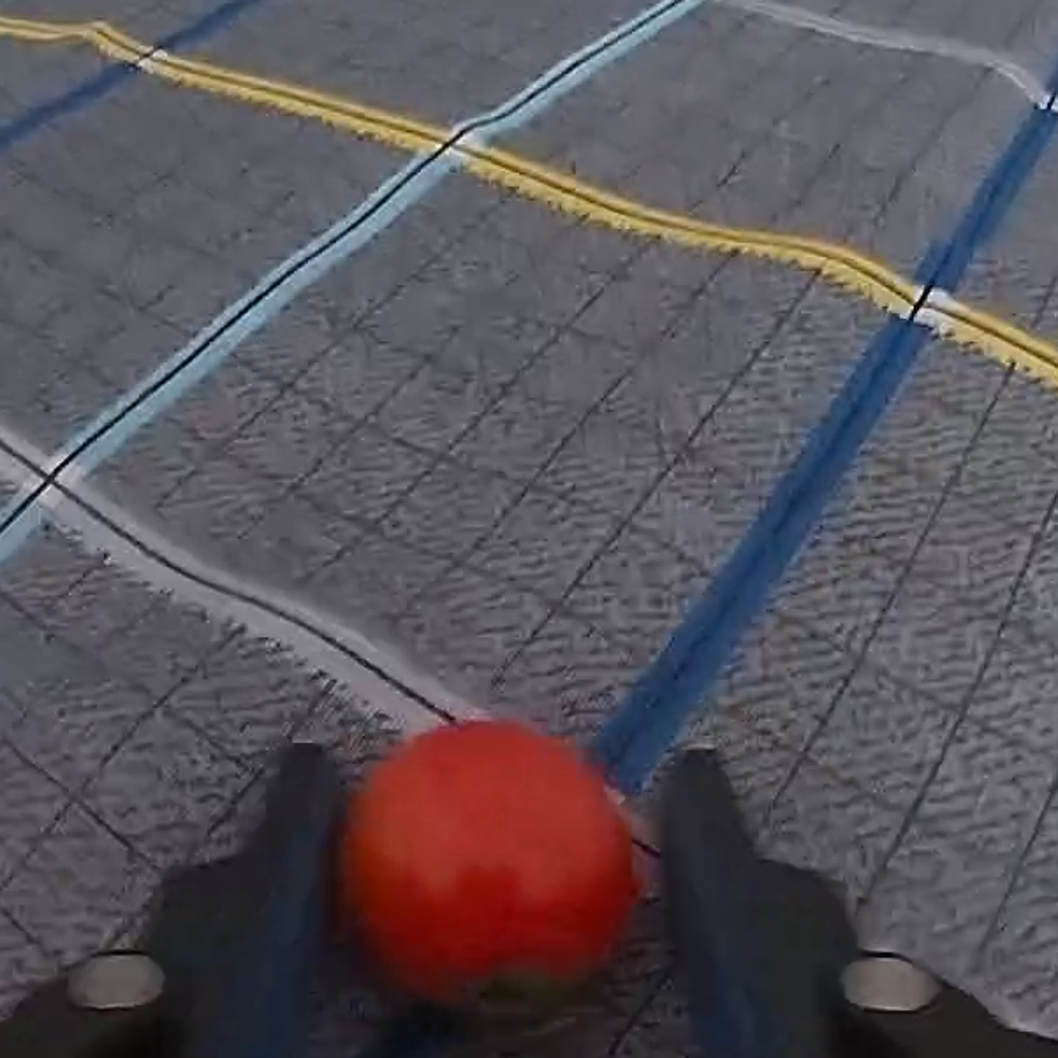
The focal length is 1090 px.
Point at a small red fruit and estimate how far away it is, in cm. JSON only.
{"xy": [488, 874], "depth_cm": 9.9}
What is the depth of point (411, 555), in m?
0.155
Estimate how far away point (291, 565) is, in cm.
15.5
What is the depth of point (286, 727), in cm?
13.8
